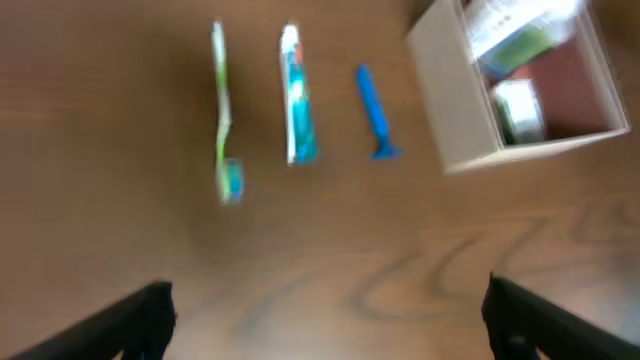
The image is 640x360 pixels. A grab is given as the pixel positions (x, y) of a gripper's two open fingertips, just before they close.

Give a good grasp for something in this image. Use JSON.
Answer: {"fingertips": [[275, 92], [312, 94]]}

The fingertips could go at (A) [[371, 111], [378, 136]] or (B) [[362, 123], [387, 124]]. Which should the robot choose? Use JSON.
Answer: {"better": "B", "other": "too_narrow"}

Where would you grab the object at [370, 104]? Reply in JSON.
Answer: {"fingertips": [[357, 111], [382, 107]]}

